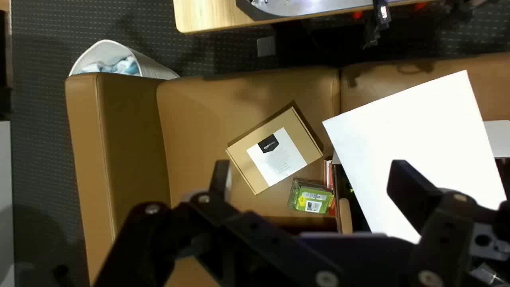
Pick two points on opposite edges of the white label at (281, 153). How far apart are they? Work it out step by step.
Actual size ≈ 13.0 cm
Edges: (258, 168), (295, 145)
Size in pixels = sqrt((295 - 258)^2 + (168 - 145)^2) = 44 px
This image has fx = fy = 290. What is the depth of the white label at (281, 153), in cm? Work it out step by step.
Depth = focal length * actual size / size in pixels = 290 * 13.0 / 44 = 85.7 cm
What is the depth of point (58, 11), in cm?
147.3
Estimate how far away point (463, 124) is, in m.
0.46
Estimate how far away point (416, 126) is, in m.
0.49
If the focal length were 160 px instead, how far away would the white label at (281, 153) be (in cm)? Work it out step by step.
Depth = focal length * actual size / size in pixels = 160 * 13.0 / 44 = 47.3 cm
